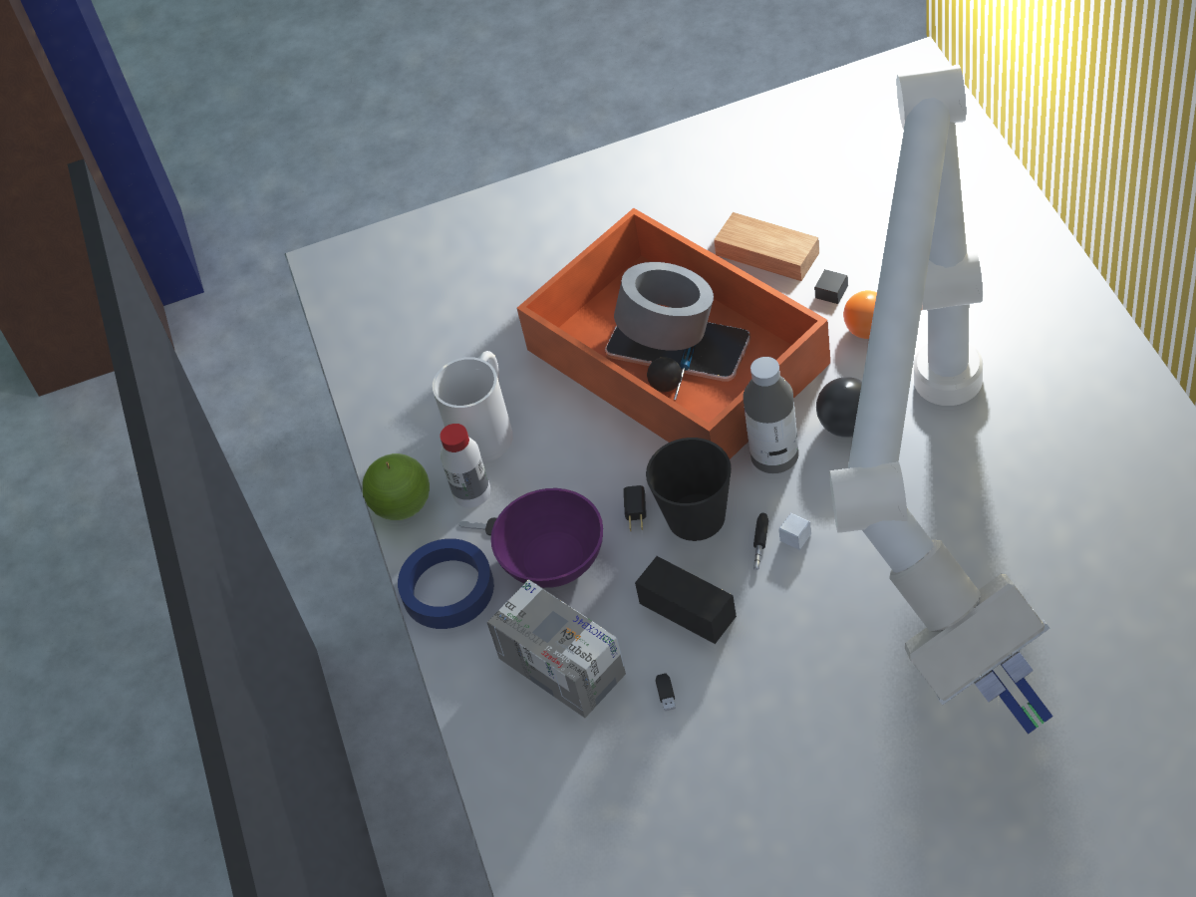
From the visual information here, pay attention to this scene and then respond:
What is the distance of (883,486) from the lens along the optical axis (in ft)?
5.705

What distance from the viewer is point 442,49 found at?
399.3cm

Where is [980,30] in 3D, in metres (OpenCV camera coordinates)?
(0.466, -0.510, 2.358)

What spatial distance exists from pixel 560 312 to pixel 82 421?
1490 mm

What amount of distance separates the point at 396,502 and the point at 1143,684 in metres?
0.808

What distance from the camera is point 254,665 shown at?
2203mm

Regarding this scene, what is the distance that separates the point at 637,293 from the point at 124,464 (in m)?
1.518

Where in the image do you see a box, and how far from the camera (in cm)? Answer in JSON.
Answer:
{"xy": [686, 599], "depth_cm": 200.1}

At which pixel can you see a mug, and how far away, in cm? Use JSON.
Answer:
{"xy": [474, 403], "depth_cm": 212.6}

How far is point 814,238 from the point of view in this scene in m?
2.310

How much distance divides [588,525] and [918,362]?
41.4cm

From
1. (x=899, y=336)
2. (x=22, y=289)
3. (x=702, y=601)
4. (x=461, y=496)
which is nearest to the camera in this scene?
(x=899, y=336)

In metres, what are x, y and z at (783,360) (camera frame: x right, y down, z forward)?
(0.205, -0.097, 2.137)

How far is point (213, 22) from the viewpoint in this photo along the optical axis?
415.5cm

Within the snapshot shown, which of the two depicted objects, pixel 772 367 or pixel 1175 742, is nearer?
pixel 1175 742

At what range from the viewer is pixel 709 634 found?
78.83 inches

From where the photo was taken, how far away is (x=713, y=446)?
6.787ft

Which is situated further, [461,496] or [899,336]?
[461,496]

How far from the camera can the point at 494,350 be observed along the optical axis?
230.8cm
